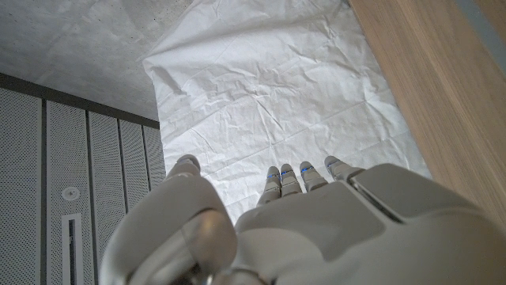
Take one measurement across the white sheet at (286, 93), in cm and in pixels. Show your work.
Physical size ≈ 83.3 cm
Endpoints: (160, 123), (380, 72)
Apparent size = √((380 − 160)² + (123 − 72)²) = 226 px
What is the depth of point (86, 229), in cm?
101.5
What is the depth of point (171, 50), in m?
0.831
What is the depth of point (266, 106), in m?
0.608
